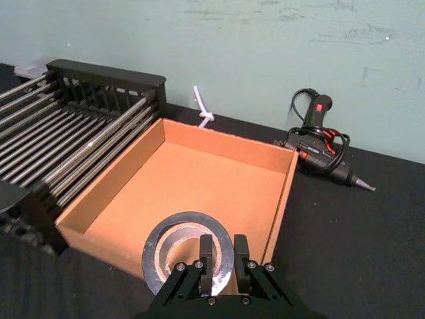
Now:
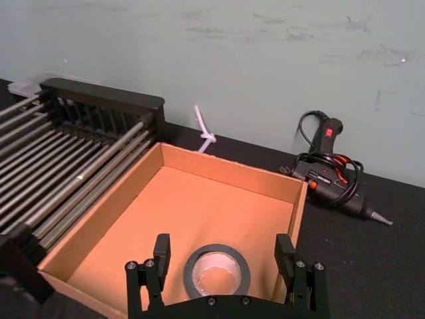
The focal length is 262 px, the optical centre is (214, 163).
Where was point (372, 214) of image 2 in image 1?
[357, 181]
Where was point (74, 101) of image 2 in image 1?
[79, 81]
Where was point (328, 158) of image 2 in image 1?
[318, 130]
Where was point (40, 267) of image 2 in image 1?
[57, 221]
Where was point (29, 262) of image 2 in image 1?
[48, 215]
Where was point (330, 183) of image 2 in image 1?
[319, 153]
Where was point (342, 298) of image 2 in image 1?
[326, 250]
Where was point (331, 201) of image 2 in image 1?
[320, 170]
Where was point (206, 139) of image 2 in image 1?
[204, 118]
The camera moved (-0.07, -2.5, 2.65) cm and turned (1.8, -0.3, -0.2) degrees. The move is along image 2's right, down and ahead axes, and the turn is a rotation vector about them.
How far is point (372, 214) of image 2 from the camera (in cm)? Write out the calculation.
Match in image 1: (357, 181)
Lens distortion: small
Corrected for the turn = (357, 181) rotated by (-1.8, 0.3, 0.2) degrees = (359, 190)
Parallax in y = 190 − 214 = -24 px
Pixels from centre = 190 − 163 = 27 px
Depth = (focal length × move down − pixels from centre × move ahead) ÷ parallax = (262 × (-2.5) − 27 × 2.65) ÷ (-24) = (-655 − 71.55) ÷ (-24) = -726.55 ÷ (-24) = 30.3 cm
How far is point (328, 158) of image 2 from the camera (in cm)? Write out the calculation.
Match in image 1: (318, 130)
Lens distortion: small
Corrected for the turn = (318, 130) rotated by (-1.8, 0.3, 0.2) degrees = (319, 139)
Parallax in y = 139 − 158 = -19 px
Pixels from centre = 139 − 163 = -24 px
Depth = (focal length × move down − pixels from centre × move ahead) ÷ parallax = (262 × (-2.5) − (-24) × 2.65) ÷ (-19) = (-655 − (-63.6)) ÷ (-19) = -591.4 ÷ (-19) = 31.1 cm
